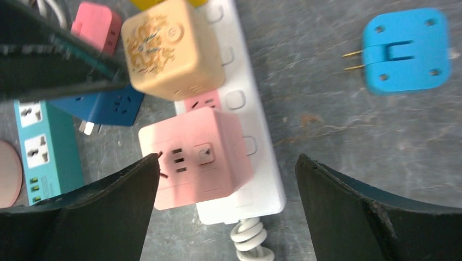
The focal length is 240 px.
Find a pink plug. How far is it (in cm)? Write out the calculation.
Location: (204, 162)
Edges: (185, 113), (206, 200)
Size in pixels = sqrt((206 - 185)^2 + (200 - 113)^2) = 89 px
Real size: about 5.8 cm
Distance = focal length * real size / size in pixels = 240 * 5.8 / 89 = 15.6 cm
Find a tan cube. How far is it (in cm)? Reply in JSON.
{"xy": [169, 38], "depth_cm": 15.9}
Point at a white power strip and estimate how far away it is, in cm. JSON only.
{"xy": [257, 200], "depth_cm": 19.8}
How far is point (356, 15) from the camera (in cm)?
21.2
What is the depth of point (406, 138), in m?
0.199
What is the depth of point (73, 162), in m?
0.281
